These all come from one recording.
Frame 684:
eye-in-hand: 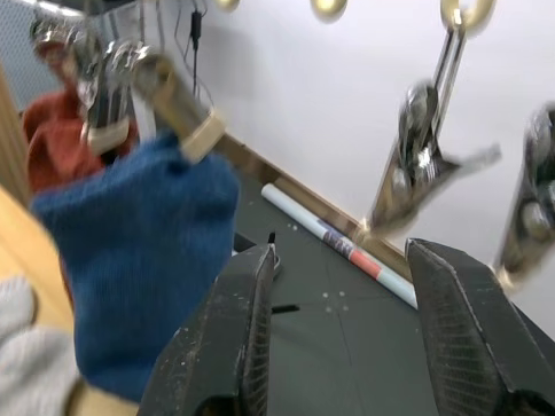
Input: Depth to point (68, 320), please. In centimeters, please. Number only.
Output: 33.5
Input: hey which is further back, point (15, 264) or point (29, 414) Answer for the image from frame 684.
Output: point (15, 264)
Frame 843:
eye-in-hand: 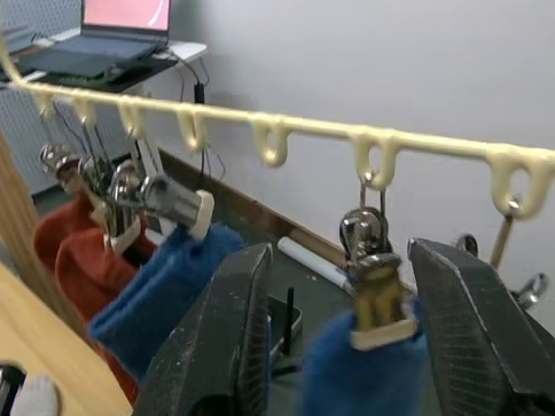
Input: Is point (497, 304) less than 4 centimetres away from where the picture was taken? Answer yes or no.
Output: No.
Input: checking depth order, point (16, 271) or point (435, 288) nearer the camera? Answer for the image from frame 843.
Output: point (435, 288)
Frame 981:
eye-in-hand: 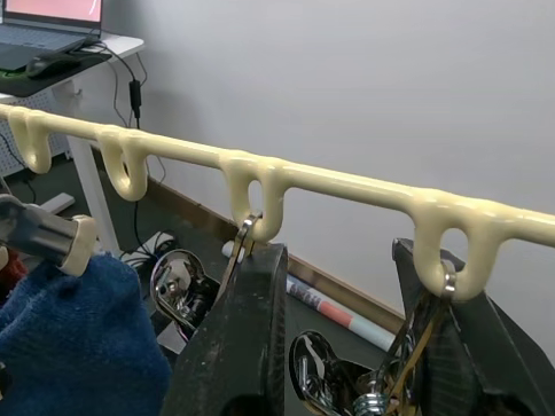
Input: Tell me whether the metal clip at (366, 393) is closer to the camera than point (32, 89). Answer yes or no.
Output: Yes.
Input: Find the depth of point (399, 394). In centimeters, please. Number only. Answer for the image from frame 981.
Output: 7.7
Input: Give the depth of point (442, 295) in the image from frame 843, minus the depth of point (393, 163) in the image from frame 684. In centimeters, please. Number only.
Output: -13.8
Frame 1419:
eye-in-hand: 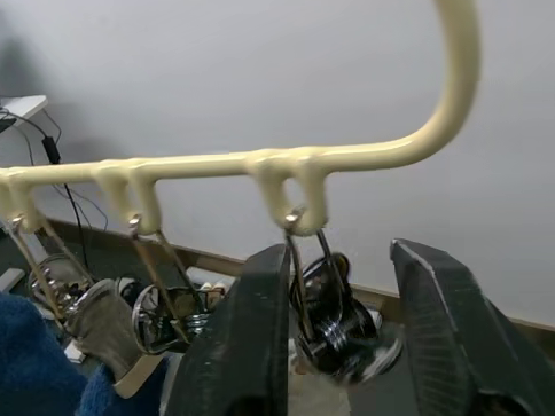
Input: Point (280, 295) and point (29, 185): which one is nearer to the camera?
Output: point (280, 295)
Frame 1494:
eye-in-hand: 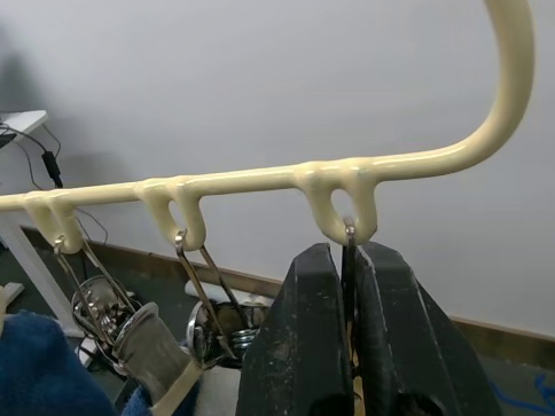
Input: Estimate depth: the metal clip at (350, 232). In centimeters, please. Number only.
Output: 10.3
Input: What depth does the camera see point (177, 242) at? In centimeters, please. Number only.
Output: 13.4
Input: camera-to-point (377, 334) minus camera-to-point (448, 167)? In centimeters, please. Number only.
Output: -2.4
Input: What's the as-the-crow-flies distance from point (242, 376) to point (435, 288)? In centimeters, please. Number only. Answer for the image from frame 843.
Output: 4.4
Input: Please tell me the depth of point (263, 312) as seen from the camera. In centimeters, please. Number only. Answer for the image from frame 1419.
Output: 7.3
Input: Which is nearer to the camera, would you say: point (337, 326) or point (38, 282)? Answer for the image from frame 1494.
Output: point (337, 326)
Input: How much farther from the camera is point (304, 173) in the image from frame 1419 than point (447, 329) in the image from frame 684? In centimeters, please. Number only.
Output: 2.8
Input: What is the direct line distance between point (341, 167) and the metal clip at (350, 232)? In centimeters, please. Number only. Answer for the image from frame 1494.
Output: 1.5
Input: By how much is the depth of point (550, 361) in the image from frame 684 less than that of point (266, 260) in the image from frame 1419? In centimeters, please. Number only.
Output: 2.9
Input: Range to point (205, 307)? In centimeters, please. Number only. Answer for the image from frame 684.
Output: 7.5
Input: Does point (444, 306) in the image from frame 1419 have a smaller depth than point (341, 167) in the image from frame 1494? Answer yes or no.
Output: Yes.
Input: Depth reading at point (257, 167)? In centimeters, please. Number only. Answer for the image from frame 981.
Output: 8.2
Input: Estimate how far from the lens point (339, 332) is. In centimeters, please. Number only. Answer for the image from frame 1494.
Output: 6.7
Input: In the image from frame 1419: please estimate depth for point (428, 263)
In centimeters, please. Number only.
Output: 8.3
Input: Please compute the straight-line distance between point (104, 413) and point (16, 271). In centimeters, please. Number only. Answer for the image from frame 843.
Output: 25.6
